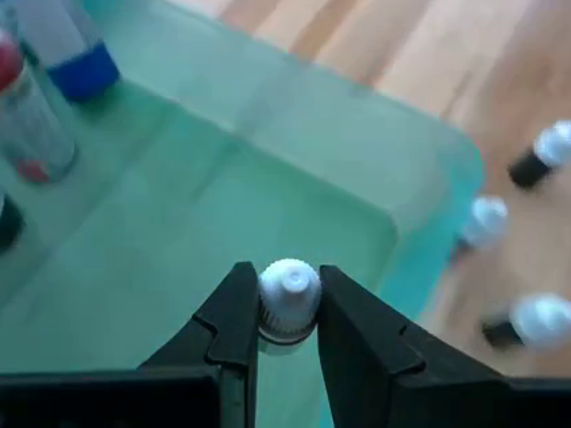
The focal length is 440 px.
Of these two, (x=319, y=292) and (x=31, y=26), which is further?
(x=31, y=26)

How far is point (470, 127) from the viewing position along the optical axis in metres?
0.269

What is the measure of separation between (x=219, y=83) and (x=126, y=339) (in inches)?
6.23

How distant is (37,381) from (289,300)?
2.49 inches

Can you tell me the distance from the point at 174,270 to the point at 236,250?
0.108ft

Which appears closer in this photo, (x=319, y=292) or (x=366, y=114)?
(x=319, y=292)

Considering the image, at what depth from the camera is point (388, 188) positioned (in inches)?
9.71

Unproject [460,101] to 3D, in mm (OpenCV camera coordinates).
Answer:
(108, -69, 277)

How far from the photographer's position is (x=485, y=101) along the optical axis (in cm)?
27.9

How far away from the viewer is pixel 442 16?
0.308 m

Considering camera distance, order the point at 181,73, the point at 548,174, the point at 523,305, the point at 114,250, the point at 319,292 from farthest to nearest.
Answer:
the point at 181,73, the point at 548,174, the point at 114,250, the point at 523,305, the point at 319,292

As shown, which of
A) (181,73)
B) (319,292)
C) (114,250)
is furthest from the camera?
(181,73)

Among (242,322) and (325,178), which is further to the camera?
(325,178)

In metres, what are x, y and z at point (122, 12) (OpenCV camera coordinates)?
(-0.109, -0.134, 0.283)

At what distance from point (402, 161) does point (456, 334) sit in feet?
0.320

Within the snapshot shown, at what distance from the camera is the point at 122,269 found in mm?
215

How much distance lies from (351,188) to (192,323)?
0.599 feet

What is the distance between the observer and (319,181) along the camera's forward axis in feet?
0.803

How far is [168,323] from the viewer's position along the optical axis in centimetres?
20.6

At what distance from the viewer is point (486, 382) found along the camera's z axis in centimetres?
4.2

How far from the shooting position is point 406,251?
225 mm

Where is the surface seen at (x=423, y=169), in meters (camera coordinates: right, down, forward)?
(0.078, -0.025, 0.254)

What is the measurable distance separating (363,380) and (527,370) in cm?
18.0
